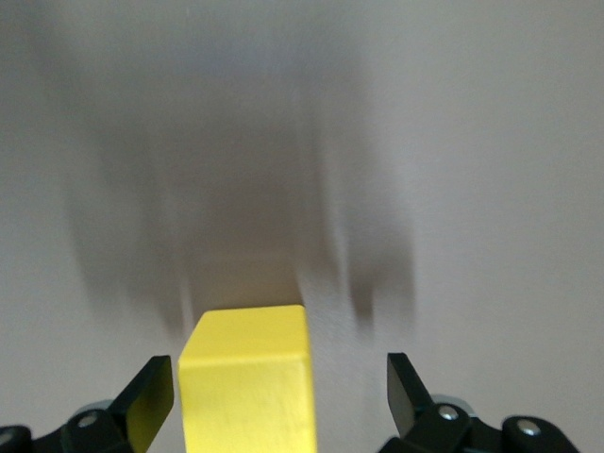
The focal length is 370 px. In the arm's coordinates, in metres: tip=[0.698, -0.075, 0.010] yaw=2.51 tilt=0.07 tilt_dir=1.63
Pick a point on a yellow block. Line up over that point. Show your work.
Yellow block: pixel (247, 378)
Going straight down, the gripper lands at: (280, 360)
Offset right in the picture ≈ -0.010 m
Offset up in the picture ≈ 0.017 m, ignoring height (the point only appears below the landing spot because of the viewpoint)
Picture right, in the arm's axes = (cos(yaw), sin(yaw)) = (cos(2.51), sin(2.51)) = (-0.807, 0.590)
Picture up, in the arm's axes = (-sin(yaw), cos(yaw)) = (-0.590, -0.807)
Move = offset right × picture right + offset up × picture up = -0.010 × (-0.807, 0.590) + 0.017 × (-0.590, -0.807) = (-0.002, -0.020) m
Target = tip + move = (0.698, -0.075) + (-0.002, -0.020) = (0.696, -0.095) m
Length of the move = √((-0.002)² + (-0.020)²) = 0.02010 m
Lined up already (within 0.02 m)? 0.02010 ≥ 0.02, so no
